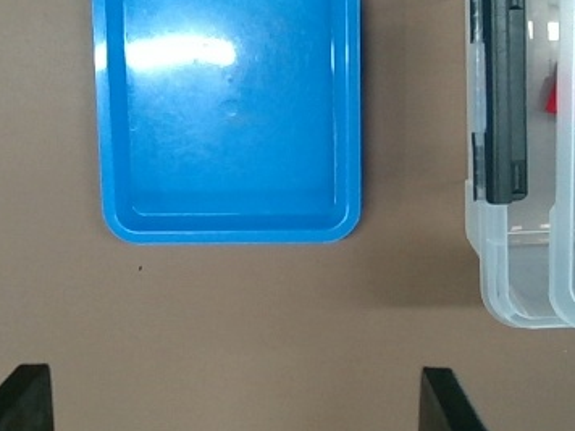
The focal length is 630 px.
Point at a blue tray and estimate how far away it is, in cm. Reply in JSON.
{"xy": [228, 7], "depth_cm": 64.3}
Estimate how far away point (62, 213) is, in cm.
67.9
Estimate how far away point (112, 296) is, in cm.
68.8
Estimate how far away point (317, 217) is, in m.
0.658
